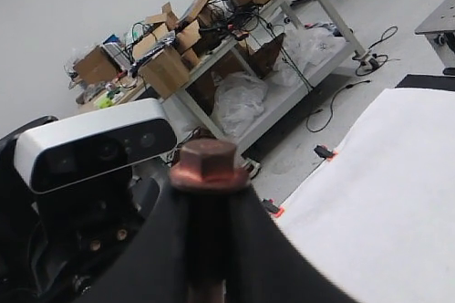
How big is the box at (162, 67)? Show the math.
True size ≈ 20.5 cm
Edge pixels: (153, 56), (179, 87)
Apparent size = √((179 - 153)² + (87 - 56)²) = 40 px
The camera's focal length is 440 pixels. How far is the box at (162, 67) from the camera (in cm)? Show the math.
Distance from the camera = focal length × true size / apparent size = 440 × 20.5 / 40 = 225.5 cm
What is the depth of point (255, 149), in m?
2.68
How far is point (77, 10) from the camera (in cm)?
387.5
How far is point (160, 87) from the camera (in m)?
2.28
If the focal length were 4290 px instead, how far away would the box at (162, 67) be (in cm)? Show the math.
Distance from the camera = focal length × true size / apparent size = 4290 × 20.5 / 40 = 2198.6 cm
